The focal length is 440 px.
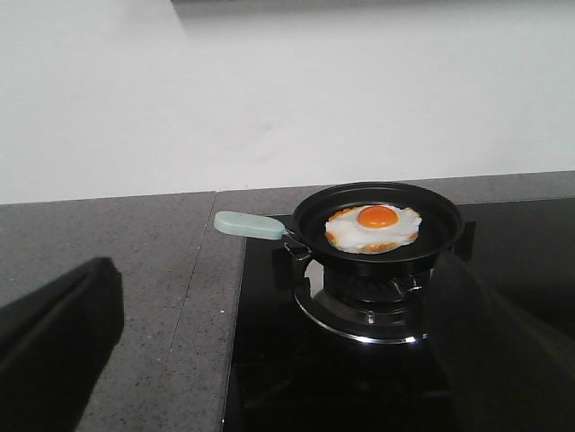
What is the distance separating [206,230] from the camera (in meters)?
0.61

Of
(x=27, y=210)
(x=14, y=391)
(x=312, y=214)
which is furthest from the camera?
(x=27, y=210)

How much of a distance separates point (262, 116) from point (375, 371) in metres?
0.42

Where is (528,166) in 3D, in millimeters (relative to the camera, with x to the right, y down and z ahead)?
(392, -49, 725)

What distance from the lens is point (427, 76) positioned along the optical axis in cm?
65.3

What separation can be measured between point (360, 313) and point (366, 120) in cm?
35.0

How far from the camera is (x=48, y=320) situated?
7.2 centimetres

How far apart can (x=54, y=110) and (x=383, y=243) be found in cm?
52.9

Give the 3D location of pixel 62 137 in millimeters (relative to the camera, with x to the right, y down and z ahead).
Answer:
(-347, -90, 682)

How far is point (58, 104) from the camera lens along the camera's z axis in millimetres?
658

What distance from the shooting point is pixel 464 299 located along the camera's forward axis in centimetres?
8.9

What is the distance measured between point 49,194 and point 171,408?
0.50 metres

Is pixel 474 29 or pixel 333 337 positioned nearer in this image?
pixel 333 337

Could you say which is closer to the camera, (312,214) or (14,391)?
(14,391)

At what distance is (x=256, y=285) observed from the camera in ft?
1.62

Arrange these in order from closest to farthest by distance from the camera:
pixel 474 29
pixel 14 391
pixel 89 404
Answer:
pixel 14 391 < pixel 89 404 < pixel 474 29

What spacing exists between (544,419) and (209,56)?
63.0 cm

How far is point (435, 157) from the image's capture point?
2.341 ft

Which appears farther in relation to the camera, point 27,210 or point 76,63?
point 27,210

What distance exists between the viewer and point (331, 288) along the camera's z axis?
0.45 metres

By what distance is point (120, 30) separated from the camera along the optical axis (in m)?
0.61

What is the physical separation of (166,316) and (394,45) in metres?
0.47

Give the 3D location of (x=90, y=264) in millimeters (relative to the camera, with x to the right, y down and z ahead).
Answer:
(-40, 14, 89)
